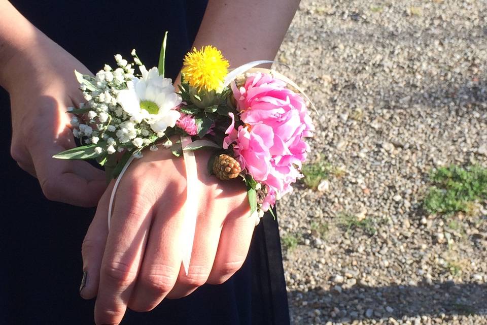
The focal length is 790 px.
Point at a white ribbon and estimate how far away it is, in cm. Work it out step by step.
Pixel: (189, 201)
Edge pixels: (187, 274), (190, 136)
Size in the image = sqrt((190 - 187)**2 + (274 - 136)**2) = 138 px
Actual size ~ 8.3 cm
Distance = focal length * actual size / size in the image = 790 * 8.3 / 138 = 47.5 cm
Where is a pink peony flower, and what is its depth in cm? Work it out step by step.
Pixel: (270, 133)
Edge pixels: (262, 73), (278, 198)
Size in the image = sqrt((278 - 262)**2 + (198 - 73)**2) = 126 px
Actual size ~ 7.9 cm
Distance = focal length * actual size / size in the image = 790 * 7.9 / 126 = 49.5 cm
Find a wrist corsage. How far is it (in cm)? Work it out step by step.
Pixel: (200, 119)
Edge pixels: (70, 108), (311, 135)
Size in the image = sqrt((311 - 70)**2 + (135 - 108)**2) = 243 px
Actual size ~ 15.4 cm
Distance = focal length * actual size / size in the image = 790 * 15.4 / 243 = 50.1 cm
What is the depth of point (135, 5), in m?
0.610
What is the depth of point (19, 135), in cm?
52.3
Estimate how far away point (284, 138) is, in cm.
49.4
